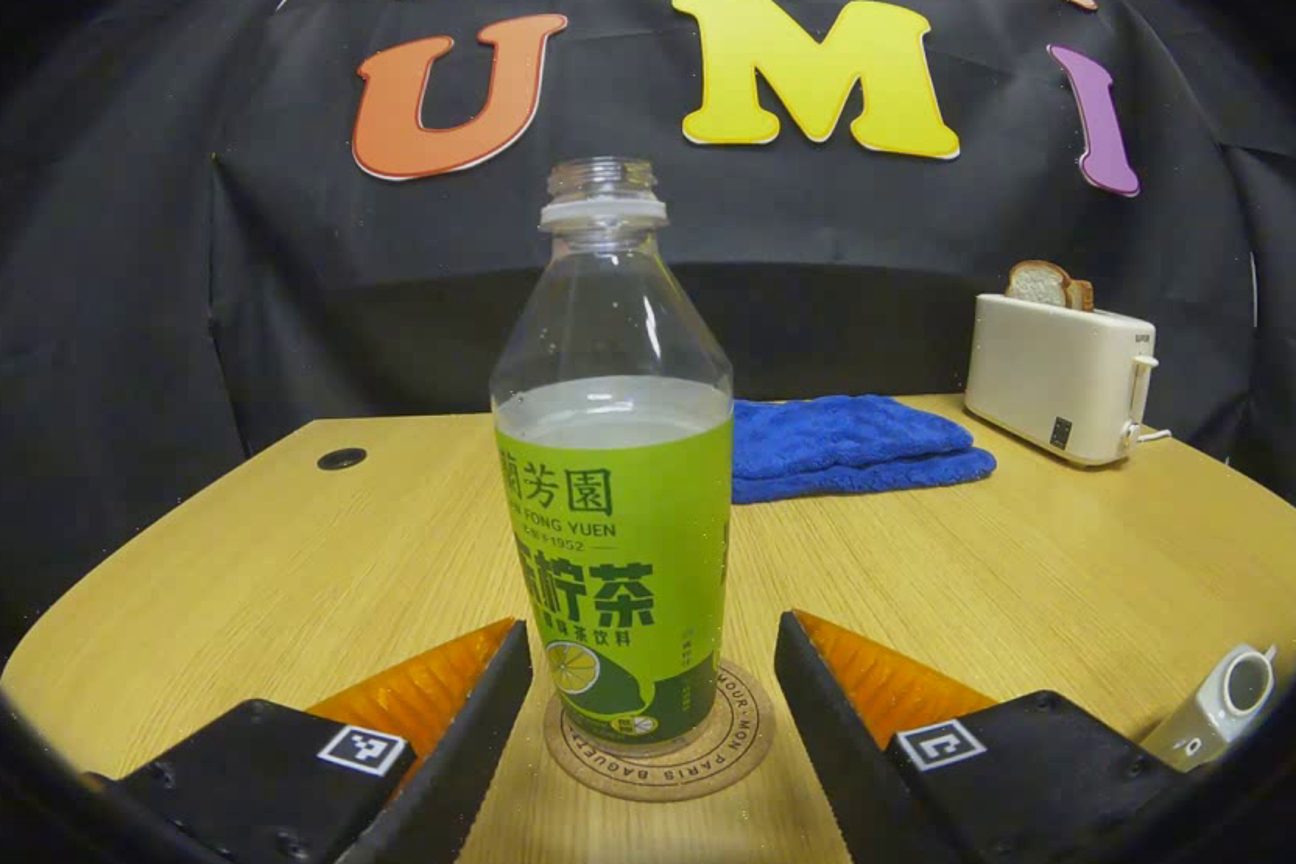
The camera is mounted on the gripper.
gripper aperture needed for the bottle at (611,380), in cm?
5.0 cm
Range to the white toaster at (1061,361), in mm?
328 mm
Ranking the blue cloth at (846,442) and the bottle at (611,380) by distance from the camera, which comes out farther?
the blue cloth
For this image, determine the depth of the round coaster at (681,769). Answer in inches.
4.8 in
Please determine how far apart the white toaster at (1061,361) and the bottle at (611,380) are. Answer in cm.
44.2 cm
